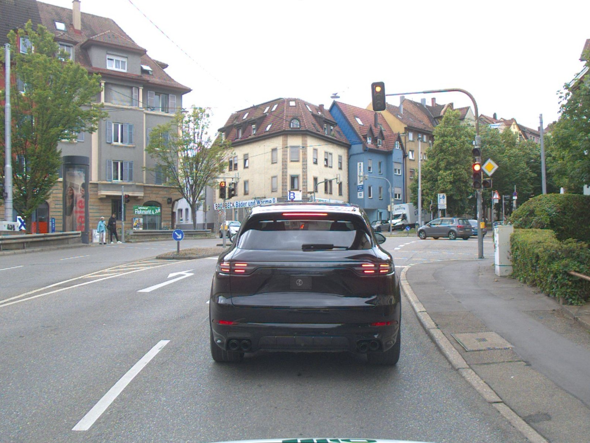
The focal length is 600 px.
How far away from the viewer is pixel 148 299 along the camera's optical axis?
1079 cm

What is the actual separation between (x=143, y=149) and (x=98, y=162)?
4.17m

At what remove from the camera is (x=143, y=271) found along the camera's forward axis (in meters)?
16.2

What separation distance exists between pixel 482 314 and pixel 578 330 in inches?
58.3

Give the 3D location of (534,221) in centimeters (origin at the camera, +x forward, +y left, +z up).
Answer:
(1551, -626, 1)

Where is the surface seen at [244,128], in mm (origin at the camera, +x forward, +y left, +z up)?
(76257, 6495, 11324)

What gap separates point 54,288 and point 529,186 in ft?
237

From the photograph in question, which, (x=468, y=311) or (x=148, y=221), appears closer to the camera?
(x=468, y=311)

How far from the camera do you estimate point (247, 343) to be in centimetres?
556

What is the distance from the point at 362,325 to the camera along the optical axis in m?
5.57

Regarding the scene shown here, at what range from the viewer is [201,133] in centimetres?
5025

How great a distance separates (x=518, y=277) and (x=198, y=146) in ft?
136

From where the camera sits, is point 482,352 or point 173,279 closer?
point 482,352

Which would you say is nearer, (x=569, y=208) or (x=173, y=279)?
(x=173, y=279)

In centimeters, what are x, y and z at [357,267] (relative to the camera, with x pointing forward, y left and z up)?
(553, -59, -41)

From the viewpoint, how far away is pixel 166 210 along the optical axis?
57019 mm

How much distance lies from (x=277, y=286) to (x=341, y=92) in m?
29.7

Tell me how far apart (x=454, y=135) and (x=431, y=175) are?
16.1 feet

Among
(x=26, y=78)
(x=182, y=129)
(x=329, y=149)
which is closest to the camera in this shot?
(x=26, y=78)

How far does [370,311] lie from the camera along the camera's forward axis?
546 cm

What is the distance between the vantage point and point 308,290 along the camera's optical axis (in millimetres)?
5503

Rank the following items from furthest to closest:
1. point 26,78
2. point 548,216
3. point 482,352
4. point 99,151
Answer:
point 99,151 → point 26,78 → point 548,216 → point 482,352

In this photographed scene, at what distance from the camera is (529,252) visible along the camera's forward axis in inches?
421
